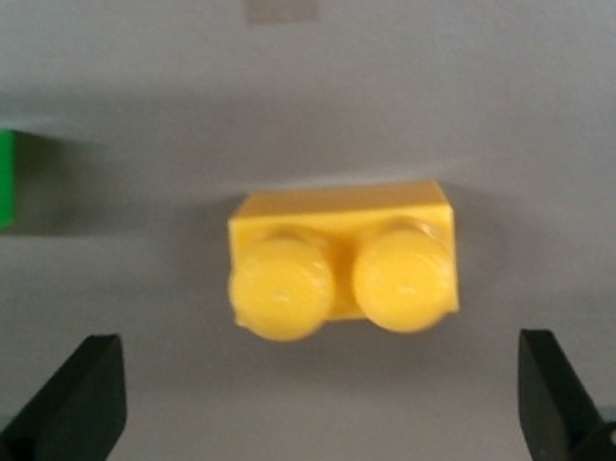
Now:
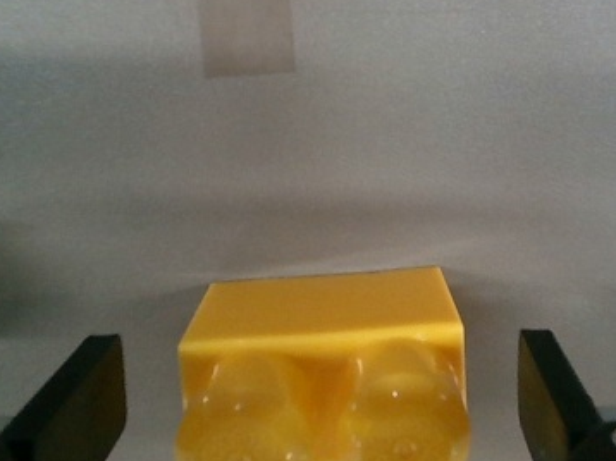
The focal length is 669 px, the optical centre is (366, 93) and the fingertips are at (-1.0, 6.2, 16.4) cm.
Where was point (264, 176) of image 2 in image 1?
[294, 105]
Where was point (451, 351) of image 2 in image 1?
[441, 226]
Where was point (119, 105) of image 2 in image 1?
[179, 48]
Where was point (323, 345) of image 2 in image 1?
[341, 222]
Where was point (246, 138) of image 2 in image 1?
[280, 74]
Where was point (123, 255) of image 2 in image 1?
[181, 169]
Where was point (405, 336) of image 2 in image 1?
[404, 214]
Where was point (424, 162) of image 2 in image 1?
[424, 94]
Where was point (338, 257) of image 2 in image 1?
[353, 171]
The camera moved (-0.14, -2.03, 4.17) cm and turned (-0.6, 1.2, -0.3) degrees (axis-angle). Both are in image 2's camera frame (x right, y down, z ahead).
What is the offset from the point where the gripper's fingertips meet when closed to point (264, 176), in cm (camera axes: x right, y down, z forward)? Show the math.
Match in image 1: (294, 105)
Lens distortion: small
Without the rotation = (294, 105) rotated by (0.6, -1.2, 0.3) degrees = (280, 98)
Disparity in y = 98 - 176 = -78 px
Pixels from centre = 98 - 93 = 5 px
Depth = (focal length * move down - pixels from centre * move ahead) / disparity = (669 * (-2.03) - 5 * 4.17) / (-78) = (-1358.07 - 20.85) / (-78) = -1378.92 / (-78) = 17.7 cm
Right of the camera = (x - centre x) * depth / focal length = (264 - 366) * 17.7 / 669 = -2.7 cm
Down from the camera = (y - centre y) * depth / focal length = (176 - 93) * 17.7 / 669 = 2.2 cm
Offset = (right, down, depth) - fingertips = (-2.7, 2.2, 17.7) - (-1.0, 6.2, 16.4) = (-1.7, -4.0, 1.3) cm
Would closing now pinch that exact spot? no
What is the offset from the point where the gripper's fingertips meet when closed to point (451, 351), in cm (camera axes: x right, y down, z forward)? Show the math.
Match in image 1: (441, 226)
Lens distortion: small
Without the rotation = (441, 226) rotated by (0.6, -1.2, 0.3) degrees = (426, 219)
Disparity in y = 219 - 351 = -132 px
Pixels from centre = 219 - 93 = 126 px
Depth = (focal length * move down - pixels from centre * move ahead) / disparity = (669 * (-2.03) - 126 * 4.17) / (-132) = (-1358.07 - 525.42) / (-132) = -1883.49 / (-132) = 14.3 cm
Right of the camera = (x - centre x) * depth / focal length = (451 - 366) * 14.3 / 669 = 1.8 cm
Down from the camera = (y - centre y) * depth / focal length = (351 - 93) * 14.3 / 669 = 5.5 cm
Offset = (right, down, depth) - fingertips = (1.8, 5.5, 14.3) - (-1.0, 6.2, 16.4) = (2.8, -0.7, -2.1) cm
Would closing now pinch that exact spot? maybe
